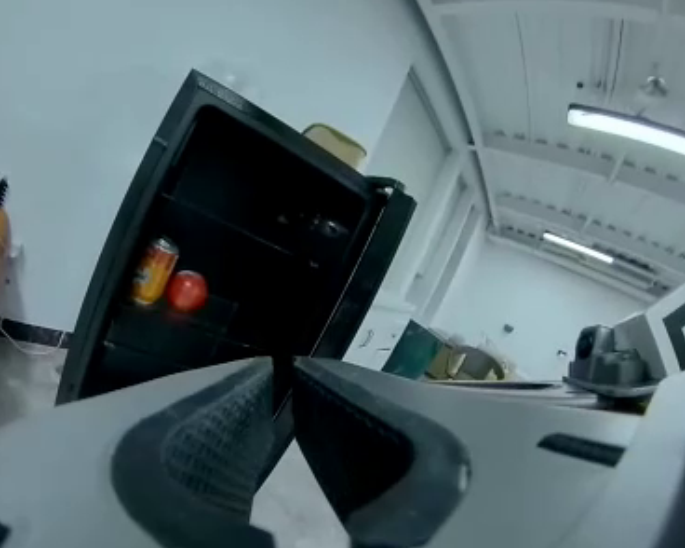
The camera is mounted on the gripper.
The depth of the surface at (449, 282) is four hundred fifty-eight centimetres.
Between the shelf at pixel (157, 315) and the surface at (285, 23), the distance is one hundred twenty-eight centimetres.
As the crow flies, the surface at (520, 64) to the surface at (436, 68) is seventy-one centimetres.
